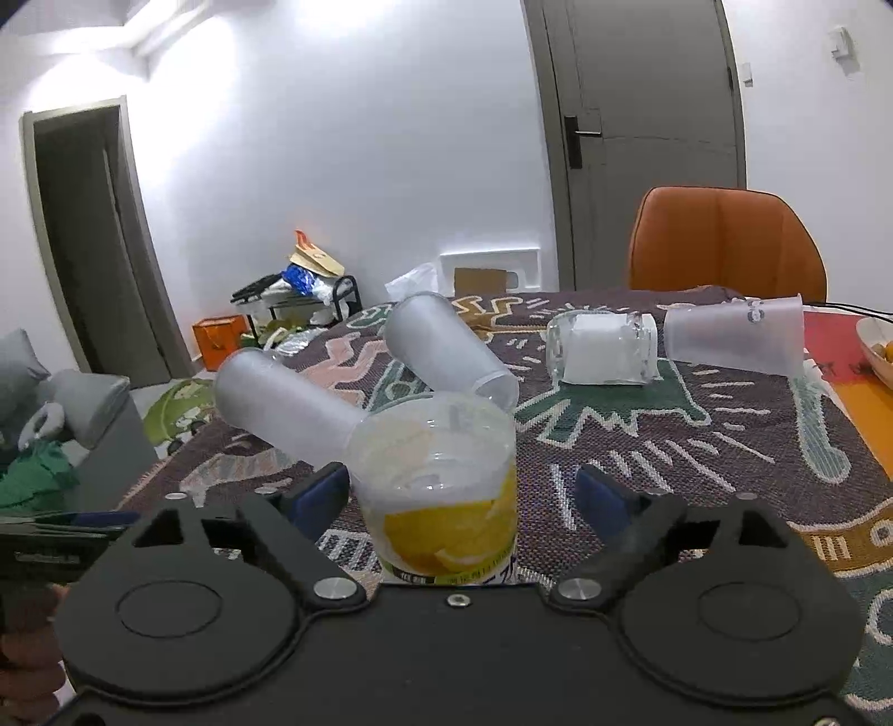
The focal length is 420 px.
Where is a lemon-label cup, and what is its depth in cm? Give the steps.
Pixel: (429, 462)
Opposite edges: (355, 492), (516, 486)
Size in pixels = √((516 − 355)² + (492 − 486)²) = 161 px
Real size ≈ 5.2 cm
Distance = focal length × real size ÷ size in pixels = 420 × 5.2 ÷ 161 = 13.6 cm
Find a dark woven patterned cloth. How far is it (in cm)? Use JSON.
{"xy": [705, 434], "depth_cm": 28.7}
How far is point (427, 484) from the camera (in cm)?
12.3
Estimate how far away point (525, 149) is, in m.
1.524
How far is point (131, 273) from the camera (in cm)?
204.7
